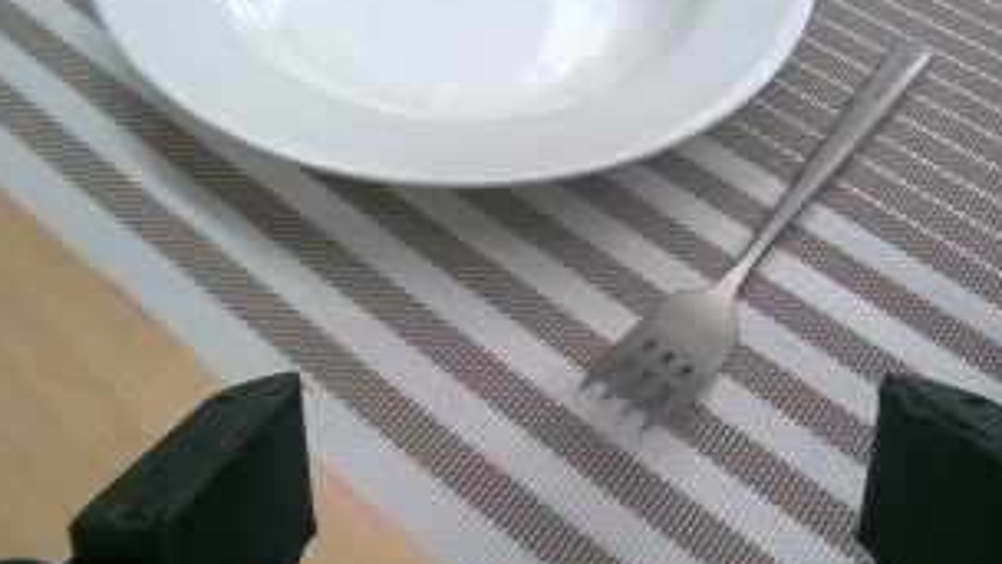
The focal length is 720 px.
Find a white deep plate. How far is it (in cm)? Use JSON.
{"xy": [403, 80], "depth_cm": 22.1}
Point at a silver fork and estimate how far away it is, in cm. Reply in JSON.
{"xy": [657, 367], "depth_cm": 18.6}
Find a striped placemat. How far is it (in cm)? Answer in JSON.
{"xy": [973, 268], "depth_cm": 20.7}
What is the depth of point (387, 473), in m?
0.17
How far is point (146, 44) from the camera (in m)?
0.18
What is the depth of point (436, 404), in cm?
18.0
